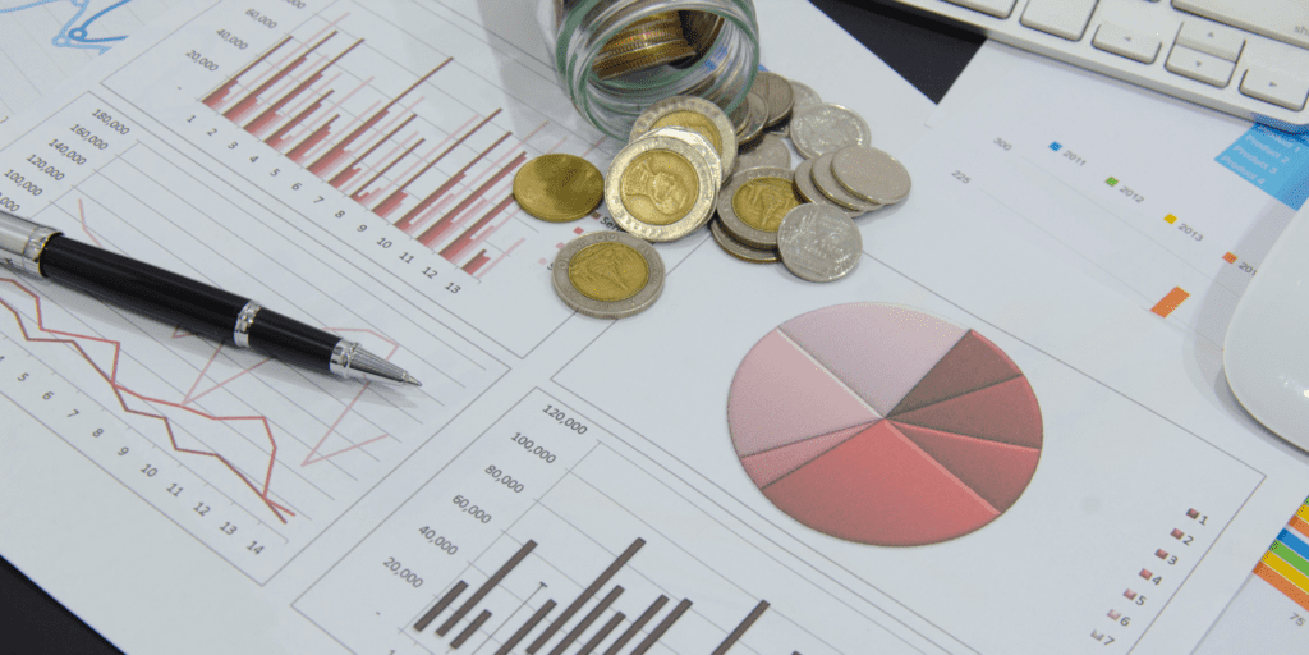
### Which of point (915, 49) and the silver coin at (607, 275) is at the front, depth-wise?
The silver coin at (607, 275)

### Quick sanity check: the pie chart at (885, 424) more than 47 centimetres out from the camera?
No

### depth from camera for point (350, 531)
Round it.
23 centimetres

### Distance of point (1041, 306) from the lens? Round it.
26 centimetres

